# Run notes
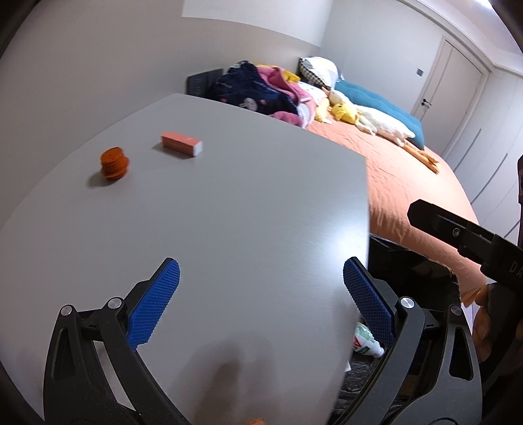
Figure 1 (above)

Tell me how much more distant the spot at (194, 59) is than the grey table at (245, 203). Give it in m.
0.19 meters
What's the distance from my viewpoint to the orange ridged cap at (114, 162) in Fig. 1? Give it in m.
0.20 meters
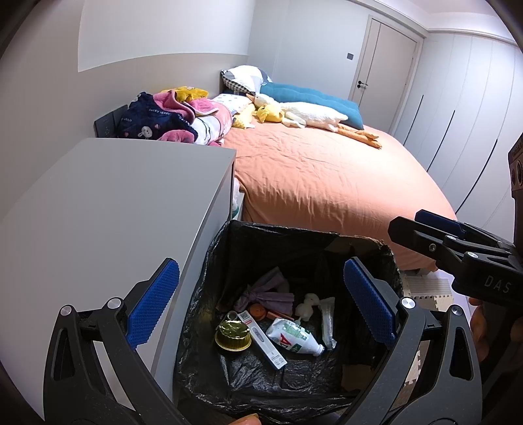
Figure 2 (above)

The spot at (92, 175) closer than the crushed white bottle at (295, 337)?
yep
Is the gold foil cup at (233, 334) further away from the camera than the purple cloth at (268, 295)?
nope
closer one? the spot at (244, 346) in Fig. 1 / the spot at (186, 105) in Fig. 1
the spot at (244, 346) in Fig. 1
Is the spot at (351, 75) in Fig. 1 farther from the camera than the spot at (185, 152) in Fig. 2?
yep
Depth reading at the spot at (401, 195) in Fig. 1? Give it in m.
0.86 meters
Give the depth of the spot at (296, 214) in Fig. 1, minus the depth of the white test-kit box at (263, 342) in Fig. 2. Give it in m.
-0.14 meters
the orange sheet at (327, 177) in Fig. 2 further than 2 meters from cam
nope
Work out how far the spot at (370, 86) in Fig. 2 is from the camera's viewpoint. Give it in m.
2.27 meters
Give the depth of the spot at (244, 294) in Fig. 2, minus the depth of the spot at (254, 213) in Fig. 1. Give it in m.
0.23 meters
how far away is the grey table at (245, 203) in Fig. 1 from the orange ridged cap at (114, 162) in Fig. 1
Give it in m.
0.18 meters
